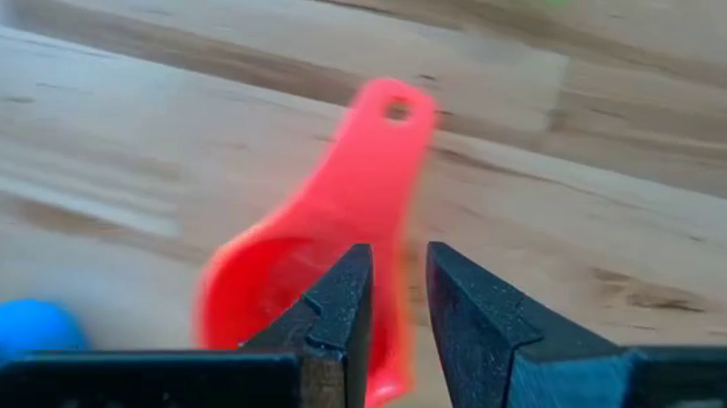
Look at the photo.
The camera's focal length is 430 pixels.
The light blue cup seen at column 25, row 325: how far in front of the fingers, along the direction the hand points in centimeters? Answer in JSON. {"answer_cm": 8.0}
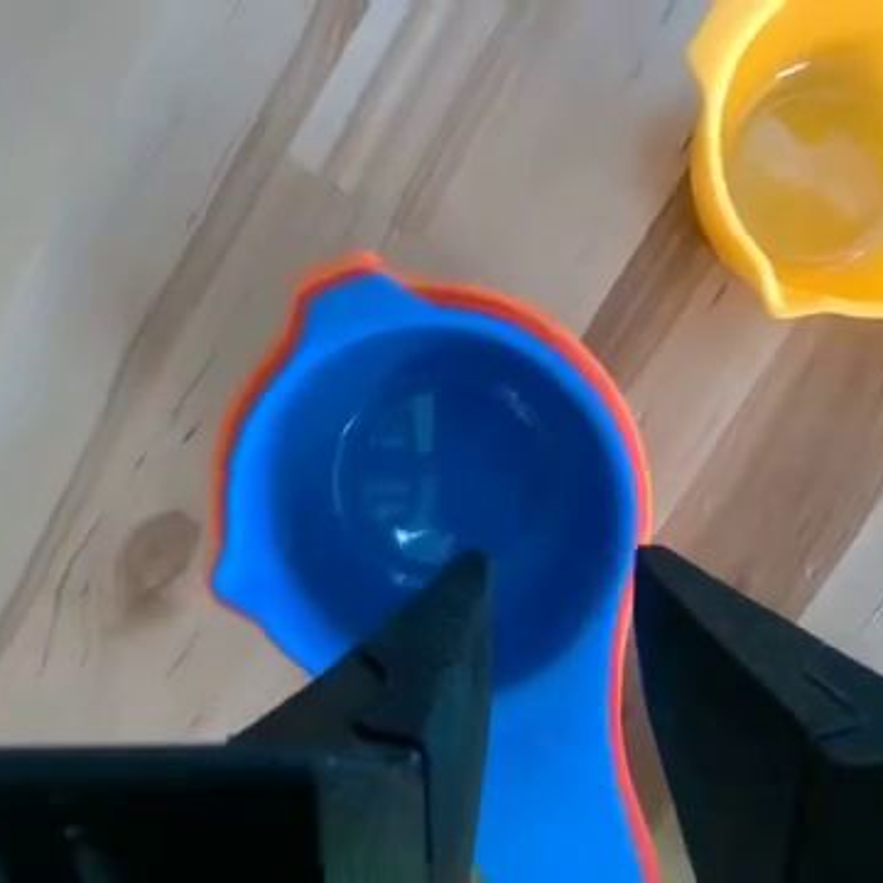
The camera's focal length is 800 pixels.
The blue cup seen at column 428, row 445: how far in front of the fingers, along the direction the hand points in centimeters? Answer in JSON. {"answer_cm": 7.4}
